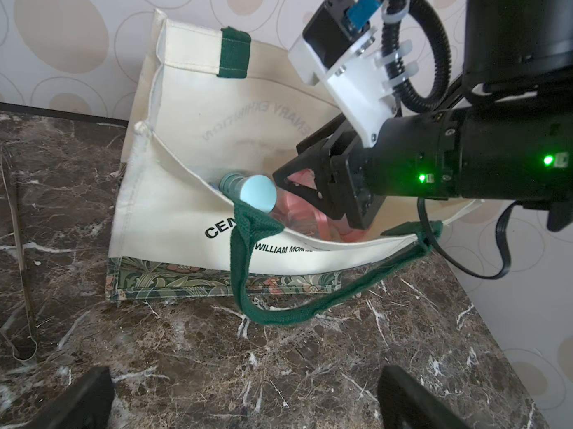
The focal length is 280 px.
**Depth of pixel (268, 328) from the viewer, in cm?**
~36.3 cm

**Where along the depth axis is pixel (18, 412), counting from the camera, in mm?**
~197 mm

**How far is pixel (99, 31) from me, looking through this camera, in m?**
~0.349 m

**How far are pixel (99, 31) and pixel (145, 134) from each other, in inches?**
~13.4 in

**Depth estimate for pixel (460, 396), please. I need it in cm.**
~47.6 cm

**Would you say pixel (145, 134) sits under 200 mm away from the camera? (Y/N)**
Y

